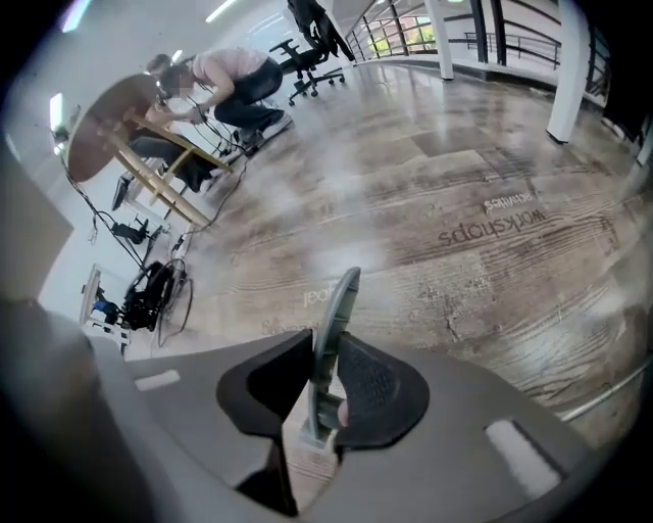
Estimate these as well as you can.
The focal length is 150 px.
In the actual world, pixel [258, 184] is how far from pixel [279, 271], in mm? Approx. 630 mm.
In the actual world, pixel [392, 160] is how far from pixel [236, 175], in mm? Approx. 1383 mm.
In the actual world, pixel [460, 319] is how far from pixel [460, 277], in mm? Approx. 68 mm.
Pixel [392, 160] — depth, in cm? Approx. 40.5 cm.
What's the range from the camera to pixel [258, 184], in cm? Approx. 77.4 cm.
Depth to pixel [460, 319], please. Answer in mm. Approx. 186 mm.
